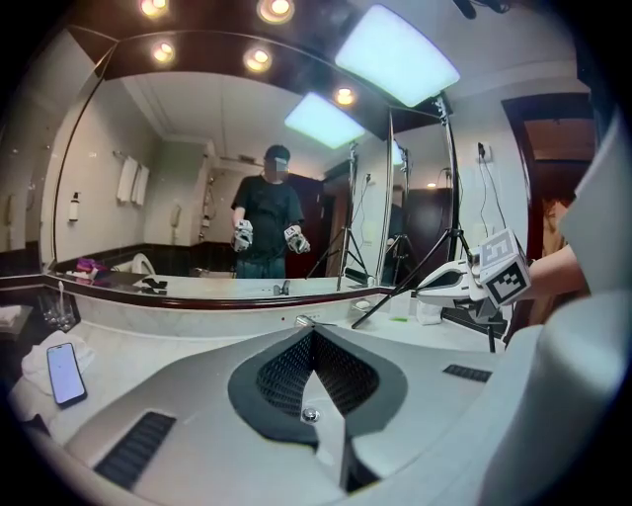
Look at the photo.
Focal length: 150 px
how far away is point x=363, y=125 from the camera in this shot about 71.1 cm
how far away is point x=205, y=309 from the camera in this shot about 34.3 cm
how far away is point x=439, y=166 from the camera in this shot about 71.0 cm
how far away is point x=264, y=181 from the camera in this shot about 100.0 cm
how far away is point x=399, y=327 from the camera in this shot about 53.8 cm
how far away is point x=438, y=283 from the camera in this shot about 23.9 cm
